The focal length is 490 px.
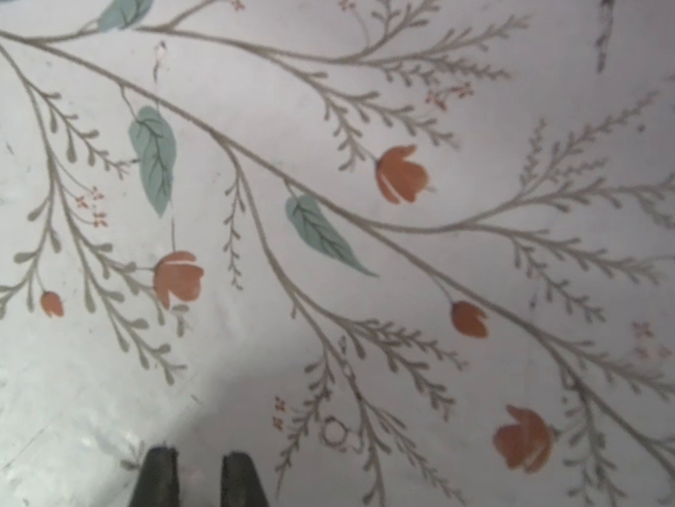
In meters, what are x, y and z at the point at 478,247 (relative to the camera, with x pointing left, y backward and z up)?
(-0.027, -0.115, 0.002)

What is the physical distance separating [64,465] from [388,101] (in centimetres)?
10.6

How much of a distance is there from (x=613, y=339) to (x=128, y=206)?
10.4 cm

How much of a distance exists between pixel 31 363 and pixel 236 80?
78mm

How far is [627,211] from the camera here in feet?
0.389

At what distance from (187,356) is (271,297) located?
0.023 metres

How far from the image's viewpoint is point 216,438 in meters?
0.108

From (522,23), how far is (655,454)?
0.085 metres

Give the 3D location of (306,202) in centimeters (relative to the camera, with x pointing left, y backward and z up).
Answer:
(0.8, -10.9, 1.1)

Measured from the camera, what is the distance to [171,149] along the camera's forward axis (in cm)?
10.4

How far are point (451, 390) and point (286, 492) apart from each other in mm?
41

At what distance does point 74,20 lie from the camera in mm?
100

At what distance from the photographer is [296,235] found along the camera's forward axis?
109 mm

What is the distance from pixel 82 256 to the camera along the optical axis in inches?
4.02

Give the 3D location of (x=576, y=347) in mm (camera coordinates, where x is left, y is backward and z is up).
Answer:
(-45, -118, -17)

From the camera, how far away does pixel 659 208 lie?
119 mm

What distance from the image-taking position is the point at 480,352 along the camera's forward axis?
0.379ft

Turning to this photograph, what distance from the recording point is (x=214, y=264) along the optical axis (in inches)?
4.20
